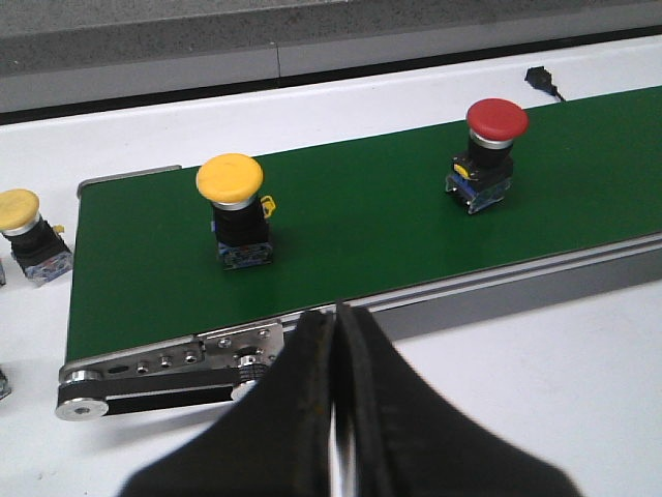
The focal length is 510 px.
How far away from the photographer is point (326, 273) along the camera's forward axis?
0.342m

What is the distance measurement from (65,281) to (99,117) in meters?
0.209

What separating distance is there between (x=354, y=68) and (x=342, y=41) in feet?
0.135

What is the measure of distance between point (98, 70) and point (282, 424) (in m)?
0.547

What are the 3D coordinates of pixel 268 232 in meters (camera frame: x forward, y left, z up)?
(0.332, 0.041, -0.003)

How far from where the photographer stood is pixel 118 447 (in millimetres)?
338

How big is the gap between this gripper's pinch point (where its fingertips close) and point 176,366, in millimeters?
226

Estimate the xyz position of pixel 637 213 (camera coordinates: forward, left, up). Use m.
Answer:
(0.374, -0.222, 0.010)

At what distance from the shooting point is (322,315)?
0.361 feet

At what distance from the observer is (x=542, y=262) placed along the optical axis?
0.352m

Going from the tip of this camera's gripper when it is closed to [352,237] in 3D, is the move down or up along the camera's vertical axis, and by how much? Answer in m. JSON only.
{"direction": "up", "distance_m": 0.026}

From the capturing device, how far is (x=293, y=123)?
0.547 metres

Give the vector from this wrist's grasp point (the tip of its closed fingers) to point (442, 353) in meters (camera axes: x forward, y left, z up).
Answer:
(0.266, -0.083, -0.061)

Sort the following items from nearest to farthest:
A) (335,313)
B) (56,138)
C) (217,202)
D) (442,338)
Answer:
1. (335,313)
2. (217,202)
3. (442,338)
4. (56,138)

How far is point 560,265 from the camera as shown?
1.175ft

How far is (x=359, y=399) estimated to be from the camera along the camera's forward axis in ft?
0.250

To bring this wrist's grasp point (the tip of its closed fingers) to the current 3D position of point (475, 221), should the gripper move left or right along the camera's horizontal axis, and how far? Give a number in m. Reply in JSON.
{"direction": "right", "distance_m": 0.104}

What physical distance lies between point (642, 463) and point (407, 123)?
14.25 inches

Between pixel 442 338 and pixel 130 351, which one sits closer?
pixel 130 351

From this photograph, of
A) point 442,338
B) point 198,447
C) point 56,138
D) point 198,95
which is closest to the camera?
point 198,447

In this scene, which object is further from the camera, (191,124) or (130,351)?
(191,124)

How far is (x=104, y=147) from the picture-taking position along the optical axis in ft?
1.705

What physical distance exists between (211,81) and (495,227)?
14.21 inches

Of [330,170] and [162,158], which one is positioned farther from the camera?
[162,158]

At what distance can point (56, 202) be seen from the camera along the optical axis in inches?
18.70

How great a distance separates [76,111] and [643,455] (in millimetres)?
596

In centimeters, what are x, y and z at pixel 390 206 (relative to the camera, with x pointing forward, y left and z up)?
(38.0, -4.4, 1.6)
